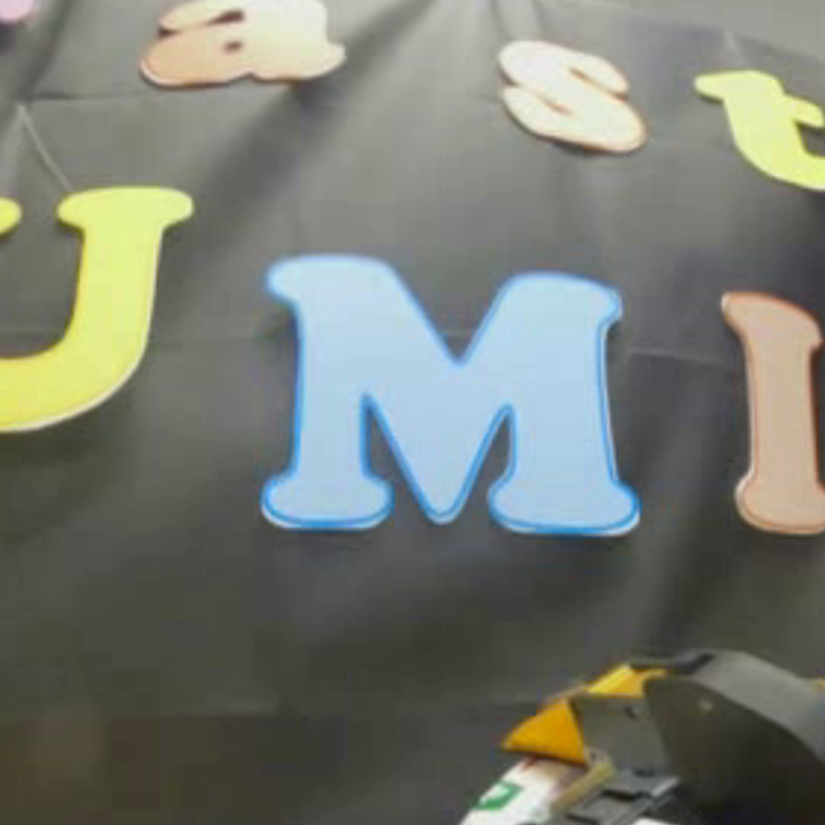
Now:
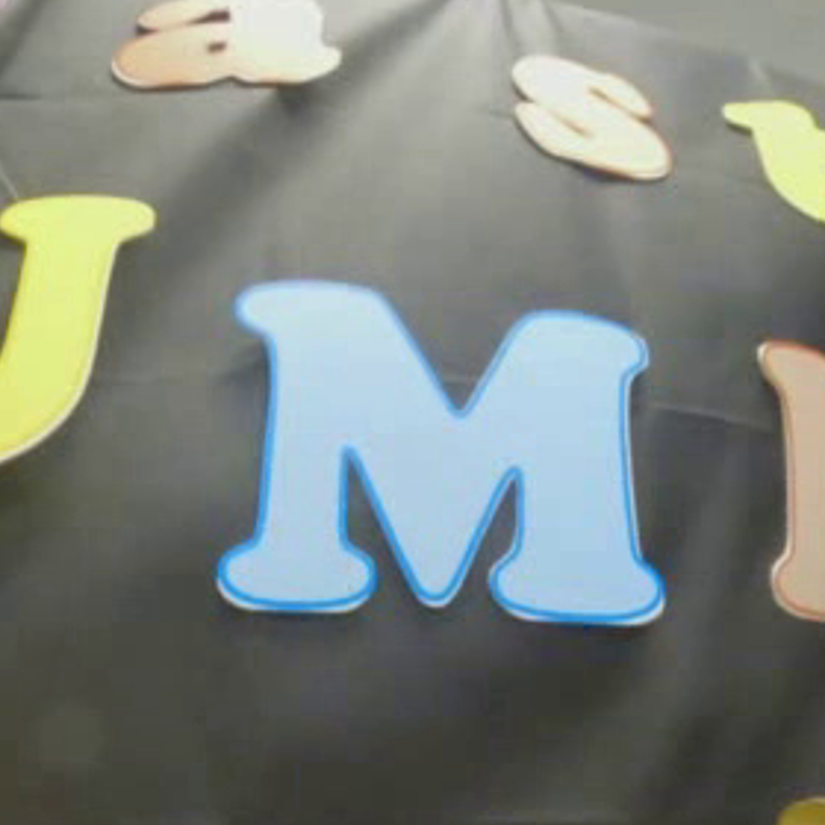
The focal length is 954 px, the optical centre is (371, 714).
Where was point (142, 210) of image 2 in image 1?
[182, 198]
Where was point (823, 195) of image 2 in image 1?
[788, 158]
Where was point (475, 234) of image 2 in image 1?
[470, 207]
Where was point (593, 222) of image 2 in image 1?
[574, 192]
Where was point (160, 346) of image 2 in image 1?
[204, 313]
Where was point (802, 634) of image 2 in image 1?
[766, 543]
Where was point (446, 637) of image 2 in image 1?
[452, 548]
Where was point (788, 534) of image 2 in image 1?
[752, 457]
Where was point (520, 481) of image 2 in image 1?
[511, 418]
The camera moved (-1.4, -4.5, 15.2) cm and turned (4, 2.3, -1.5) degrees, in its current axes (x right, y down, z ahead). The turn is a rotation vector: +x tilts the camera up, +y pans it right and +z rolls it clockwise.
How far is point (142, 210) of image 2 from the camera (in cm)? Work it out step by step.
In image 1: (182, 198)
Lens distortion: too large to triangulate
Estimated depth ≈ 72.4 cm
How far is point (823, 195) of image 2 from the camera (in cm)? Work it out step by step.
In image 1: (788, 158)
Lens distortion: too large to triangulate
Estimated depth ≈ 91.1 cm
